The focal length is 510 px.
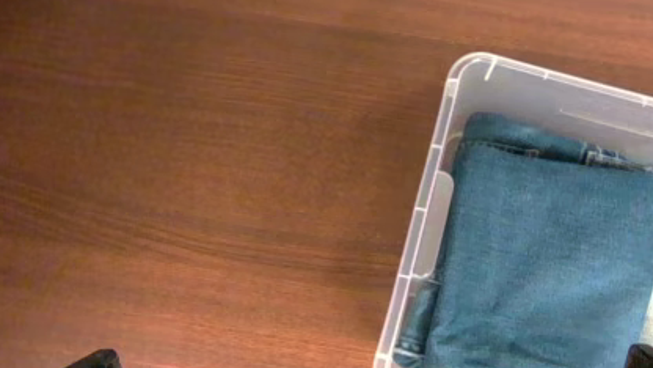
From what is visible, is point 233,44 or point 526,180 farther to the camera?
point 233,44

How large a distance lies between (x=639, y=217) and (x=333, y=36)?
13.99 inches

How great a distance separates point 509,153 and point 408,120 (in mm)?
143

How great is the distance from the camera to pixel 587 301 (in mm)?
389

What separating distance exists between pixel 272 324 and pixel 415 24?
35.0 cm

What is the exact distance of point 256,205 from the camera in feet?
1.71

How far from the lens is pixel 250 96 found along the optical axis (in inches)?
21.78

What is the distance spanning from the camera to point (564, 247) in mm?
397

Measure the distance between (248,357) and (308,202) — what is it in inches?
6.21

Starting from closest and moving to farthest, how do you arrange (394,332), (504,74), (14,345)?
1. (394,332)
2. (504,74)
3. (14,345)

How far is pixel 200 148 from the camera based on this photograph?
1.781ft

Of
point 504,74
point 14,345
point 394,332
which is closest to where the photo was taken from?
point 394,332

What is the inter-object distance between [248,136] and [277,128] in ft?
0.10

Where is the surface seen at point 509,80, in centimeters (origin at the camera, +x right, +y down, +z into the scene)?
(15.0, -8.4, 40.6)

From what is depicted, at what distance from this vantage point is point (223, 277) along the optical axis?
505 millimetres

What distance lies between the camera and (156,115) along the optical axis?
557mm

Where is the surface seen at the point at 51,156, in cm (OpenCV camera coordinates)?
(-28.2, -2.8, 55.6)

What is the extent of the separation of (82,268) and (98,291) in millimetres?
29

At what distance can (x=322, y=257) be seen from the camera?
0.50 meters

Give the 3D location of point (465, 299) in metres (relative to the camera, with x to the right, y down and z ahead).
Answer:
(0.109, 0.090, 0.387)

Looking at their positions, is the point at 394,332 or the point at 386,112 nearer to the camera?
the point at 394,332

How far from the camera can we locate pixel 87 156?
0.55 m
